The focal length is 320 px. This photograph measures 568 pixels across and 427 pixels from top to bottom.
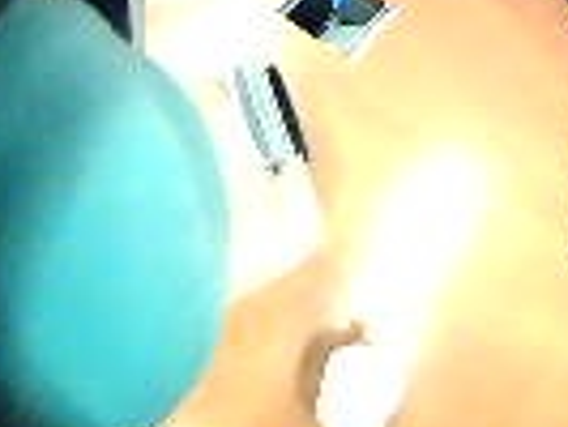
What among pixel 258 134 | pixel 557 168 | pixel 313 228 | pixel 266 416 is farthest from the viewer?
pixel 557 168

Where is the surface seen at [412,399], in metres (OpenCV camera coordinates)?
(0.181, 0.307, 0.450)

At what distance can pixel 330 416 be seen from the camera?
0.37 metres

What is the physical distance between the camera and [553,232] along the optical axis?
1.666ft

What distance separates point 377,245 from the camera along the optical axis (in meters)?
0.47

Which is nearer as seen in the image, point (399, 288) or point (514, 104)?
point (399, 288)

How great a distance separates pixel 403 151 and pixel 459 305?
0.28 metres

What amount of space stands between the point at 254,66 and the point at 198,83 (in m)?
0.17

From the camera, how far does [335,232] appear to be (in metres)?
0.47

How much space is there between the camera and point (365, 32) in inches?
20.10

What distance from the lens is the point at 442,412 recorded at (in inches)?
17.67

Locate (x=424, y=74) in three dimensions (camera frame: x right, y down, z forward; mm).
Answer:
(226, -255, 514)

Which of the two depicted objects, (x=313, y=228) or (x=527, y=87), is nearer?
(x=313, y=228)

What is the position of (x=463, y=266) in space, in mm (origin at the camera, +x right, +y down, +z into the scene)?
(296, 92, 482)

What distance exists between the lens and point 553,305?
0.49 meters

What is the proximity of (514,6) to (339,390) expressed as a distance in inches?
35.09

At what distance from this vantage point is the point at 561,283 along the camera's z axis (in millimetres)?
498

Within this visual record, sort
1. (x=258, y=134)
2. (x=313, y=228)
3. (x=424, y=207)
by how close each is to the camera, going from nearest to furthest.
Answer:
(x=313, y=228)
(x=258, y=134)
(x=424, y=207)

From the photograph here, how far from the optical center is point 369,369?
1.213 ft

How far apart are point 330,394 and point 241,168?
12.09 inches

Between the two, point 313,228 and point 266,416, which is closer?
point 313,228

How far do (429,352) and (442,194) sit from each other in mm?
271

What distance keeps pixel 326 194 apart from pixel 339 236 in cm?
6.4
